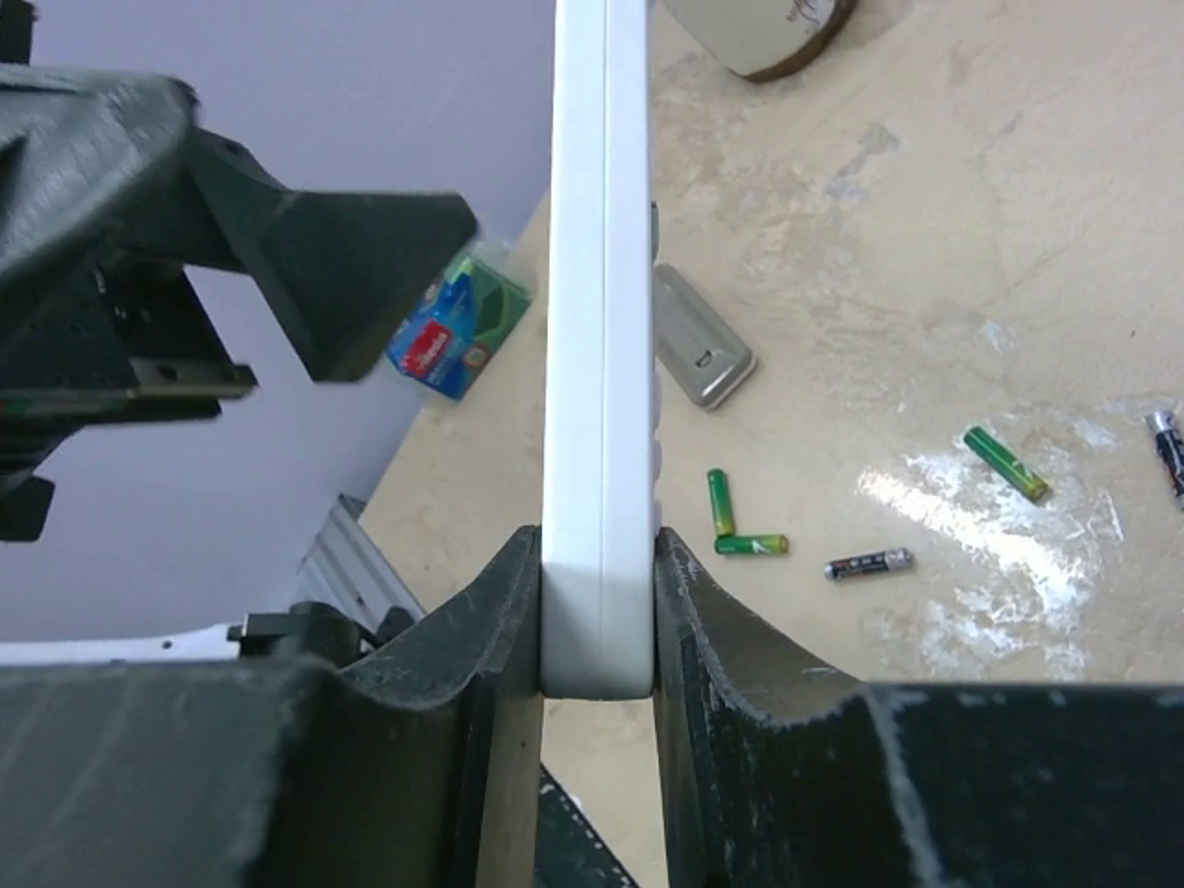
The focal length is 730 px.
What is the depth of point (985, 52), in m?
0.435
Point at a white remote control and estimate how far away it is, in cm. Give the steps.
Location: (602, 406)
Opposite edges: (549, 348), (653, 350)
Apparent size = √((653 - 549)² + (350 - 348)²) = 104 px
Real size ≈ 1.8 cm
Distance = focal length × real size / apparent size = 730 × 1.8 / 104 = 12.6 cm
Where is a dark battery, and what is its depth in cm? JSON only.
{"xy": [898, 559], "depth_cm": 35.1}
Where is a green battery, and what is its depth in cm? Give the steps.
Location: (981, 443)
Opposite edges: (968, 431), (1042, 495)
Apparent size = √((1042 - 968)² + (495 - 431)²) = 98 px
Real size ≈ 4.4 cm
Distance = focal length × real size / apparent size = 730 × 4.4 / 98 = 32.8 cm
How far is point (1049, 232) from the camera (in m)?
0.367
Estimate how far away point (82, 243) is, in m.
0.127
